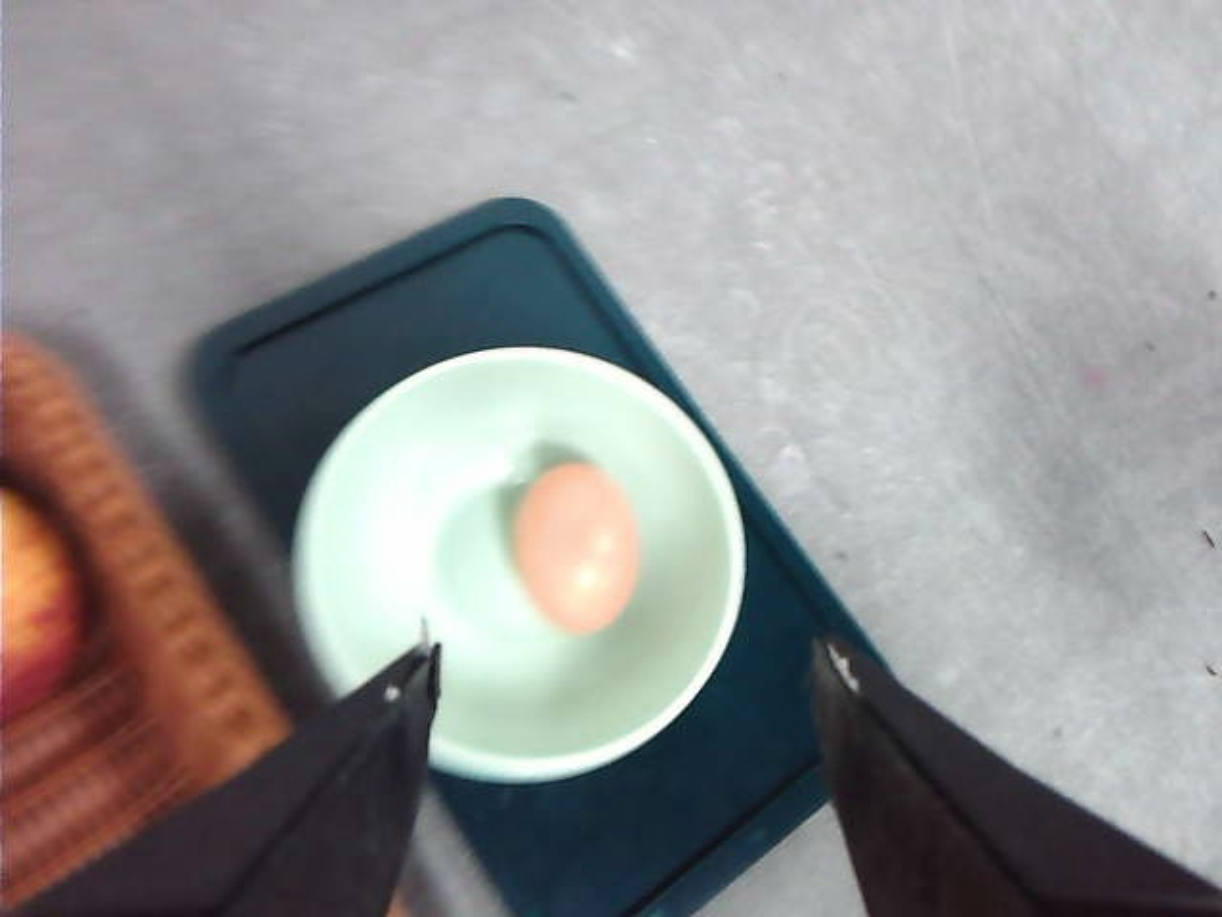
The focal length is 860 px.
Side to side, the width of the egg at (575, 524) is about 4.5 cm.
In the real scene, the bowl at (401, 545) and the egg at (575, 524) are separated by 6.1 cm, point to point.
